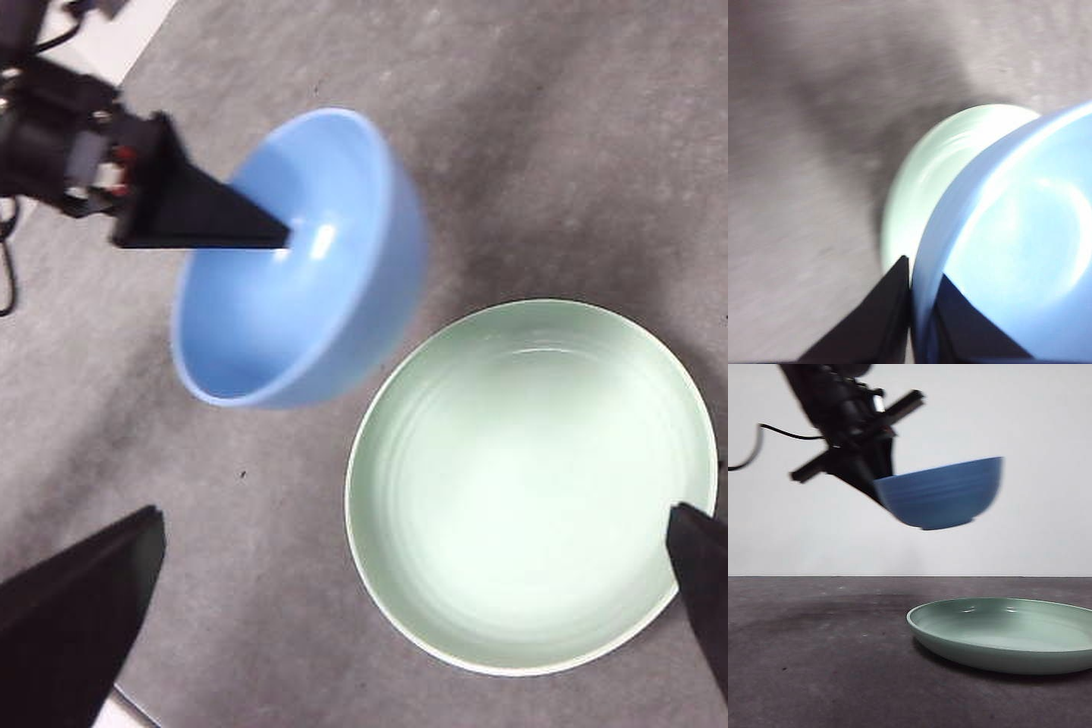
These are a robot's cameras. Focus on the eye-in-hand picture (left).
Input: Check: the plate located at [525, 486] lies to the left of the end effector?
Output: No.
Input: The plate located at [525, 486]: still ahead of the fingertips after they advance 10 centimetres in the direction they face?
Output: Yes.
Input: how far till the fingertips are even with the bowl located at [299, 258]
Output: 26.7 centimetres.
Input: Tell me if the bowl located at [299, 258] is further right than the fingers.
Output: No.
